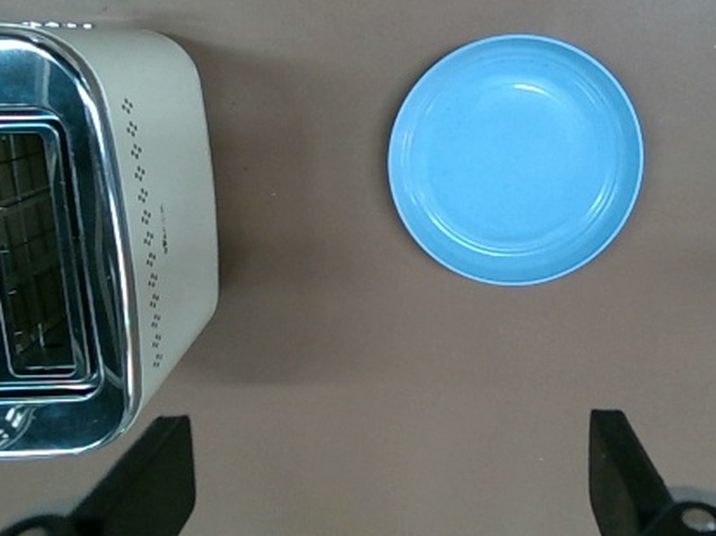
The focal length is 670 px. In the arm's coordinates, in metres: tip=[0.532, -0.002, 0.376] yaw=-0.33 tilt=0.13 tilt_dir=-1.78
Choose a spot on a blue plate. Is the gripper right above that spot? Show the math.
Blue plate: at (514, 166)
Where the gripper would land: (416, 152)
Gap right in the image ≈ 0.077 m
Gap up in the image ≈ -0.015 m
Image right, in the arm's axes = (cos(yaw), sin(yaw)) = (cos(-0.33), sin(-0.33)) = (0.946, -0.324)
Image up, in the arm's axes = (-sin(yaw), cos(yaw)) = (0.324, 0.946)
Move = gap right × image right + gap up × image up = 0.077 × (0.946, -0.324) + (-0.015) × (0.324, 0.946) = (0.068, -0.039) m
New position = tip + move = (0.532, -0.002) + (0.068, -0.039) = (0.600, -0.041) m
Length of the move = √(0.068² + (-0.039)²) = 0.078 m
Lined up (within 0.02 m)? 0.078 ≥ 0.02, so no
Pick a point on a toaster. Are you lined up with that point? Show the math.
Toaster: at (70, 134)
Where the gripper would land: (416, 152)
Gap right in the image ≈ -0.179 m
Gap up in the image ≈ 0.045 m
Image right, in the arm's axes = (cos(yaw), sin(yaw)) = (cos(-0.33), sin(-0.33)) = (0.946, -0.324)
Image up, in the arm's axes = (-sin(yaw), cos(yaw)) = (0.324, 0.946)
Move = gap right × image right + gap up × image up = -0.179 × (0.946, -0.324) + 0.045 × (0.324, 0.946) = (-0.155, 0.101) m
New position = tip + move = (0.532, -0.002) + (-0.155, 0.101) = (0.377, 0.099) m
Length of the move = √((-0.155)² + 0.101²) = 0.185 m
Lined up (within 0.02 m)? 0.185 ≥ 0.02, so no
